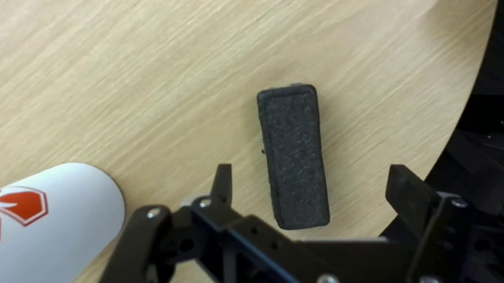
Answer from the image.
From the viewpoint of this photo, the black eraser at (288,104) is 23.7 cm away.
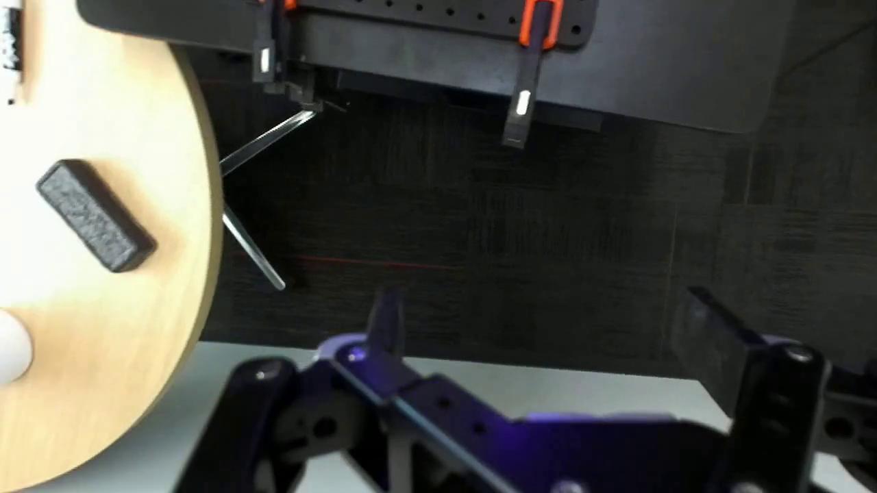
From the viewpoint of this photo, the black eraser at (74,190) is 52.4 cm away.
